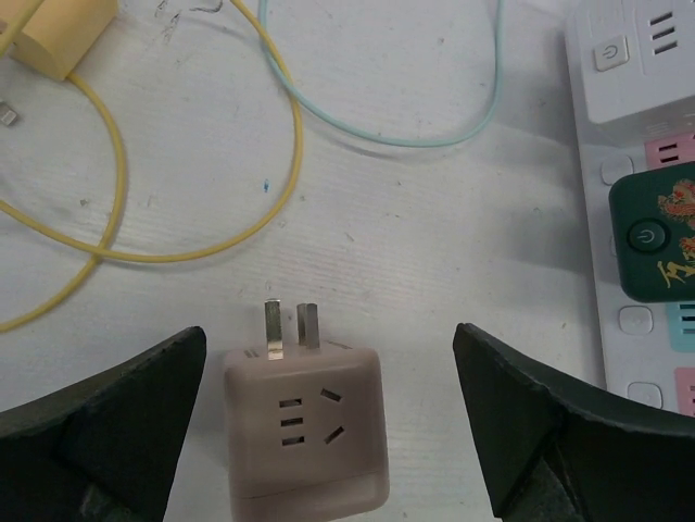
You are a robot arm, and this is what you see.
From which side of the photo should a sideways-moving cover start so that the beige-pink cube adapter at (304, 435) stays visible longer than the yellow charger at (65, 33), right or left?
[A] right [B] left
[B]
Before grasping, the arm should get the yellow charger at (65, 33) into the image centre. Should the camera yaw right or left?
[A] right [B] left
[B]
